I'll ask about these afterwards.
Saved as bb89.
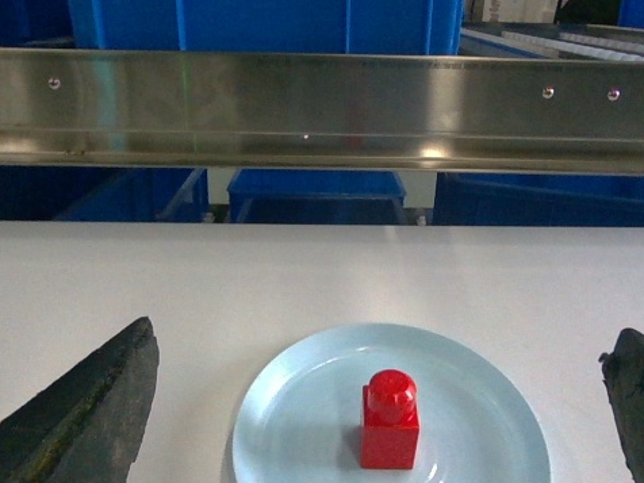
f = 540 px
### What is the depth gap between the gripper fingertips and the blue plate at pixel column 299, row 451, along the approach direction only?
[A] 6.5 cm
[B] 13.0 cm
[B]

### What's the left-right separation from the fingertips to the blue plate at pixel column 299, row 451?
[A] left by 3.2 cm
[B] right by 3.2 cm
[A]

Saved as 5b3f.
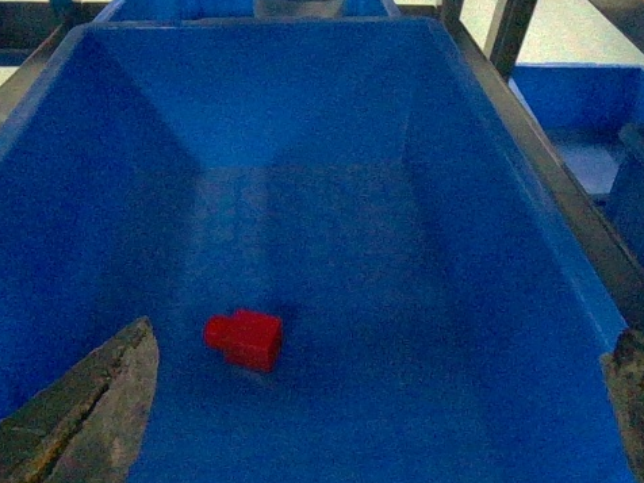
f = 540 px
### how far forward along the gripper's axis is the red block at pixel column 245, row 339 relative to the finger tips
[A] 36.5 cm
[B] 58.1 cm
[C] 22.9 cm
[C]

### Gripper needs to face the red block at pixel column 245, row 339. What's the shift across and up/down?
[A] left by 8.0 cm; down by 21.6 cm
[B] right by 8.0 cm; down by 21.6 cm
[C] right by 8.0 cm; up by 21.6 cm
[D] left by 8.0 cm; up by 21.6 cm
[A]

